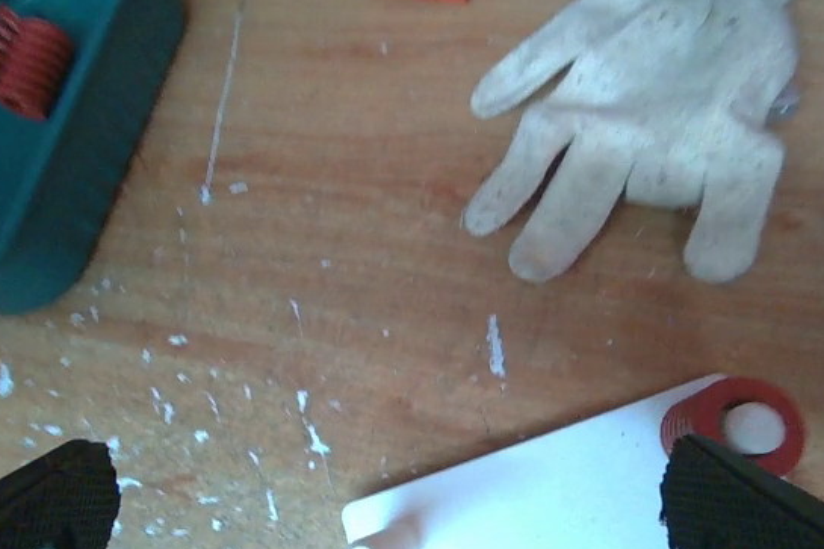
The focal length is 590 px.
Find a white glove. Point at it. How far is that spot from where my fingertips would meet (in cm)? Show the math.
Where the fingertips would meet: pixel (389, 465), depth ≈ 9.6 cm
White glove: pixel (682, 53), depth ≈ 26.6 cm
Ahead = object depth - fingertip depth = 26.6 - 9.6 = 17.0 cm
Right of the fingertips ≈ 13.6 cm
Down from the fingertips ≈ -12.9 cm
Total distance = √(ahead² + right² + down²) = √(17.0² + 13.6² + (-12.9)²) = 25.3 cm
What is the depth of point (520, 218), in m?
0.275
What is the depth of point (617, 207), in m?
0.267
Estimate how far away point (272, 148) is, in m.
0.317
